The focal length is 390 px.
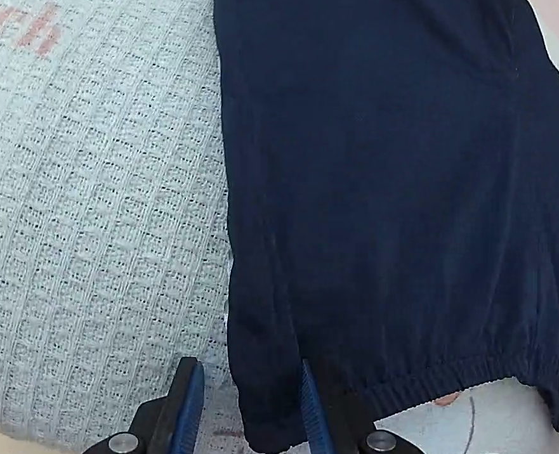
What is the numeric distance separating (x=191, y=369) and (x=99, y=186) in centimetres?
6.5

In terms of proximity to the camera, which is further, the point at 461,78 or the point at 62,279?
the point at 461,78

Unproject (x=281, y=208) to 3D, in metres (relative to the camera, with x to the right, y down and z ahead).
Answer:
(0.001, -0.006, 0.138)

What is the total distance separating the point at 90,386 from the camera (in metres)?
0.109

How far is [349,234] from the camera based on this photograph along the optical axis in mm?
144

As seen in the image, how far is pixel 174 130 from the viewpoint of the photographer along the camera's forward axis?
12.8cm

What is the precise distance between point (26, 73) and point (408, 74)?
16.2 cm

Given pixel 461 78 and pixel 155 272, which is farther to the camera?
pixel 461 78

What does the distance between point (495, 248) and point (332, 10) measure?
5.33 inches

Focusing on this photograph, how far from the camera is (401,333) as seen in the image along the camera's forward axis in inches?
5.80

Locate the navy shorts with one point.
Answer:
(384, 163)

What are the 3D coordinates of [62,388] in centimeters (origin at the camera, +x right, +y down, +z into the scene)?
(-7.1, 5.2, 10.6)

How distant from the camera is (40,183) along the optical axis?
10.9 centimetres

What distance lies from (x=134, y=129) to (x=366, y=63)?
0.104m

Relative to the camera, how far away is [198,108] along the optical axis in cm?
13.2

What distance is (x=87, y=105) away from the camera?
11.8 centimetres

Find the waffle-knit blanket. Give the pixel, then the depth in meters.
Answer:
(35, 163), 0.109 meters

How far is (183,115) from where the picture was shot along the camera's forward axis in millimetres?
130
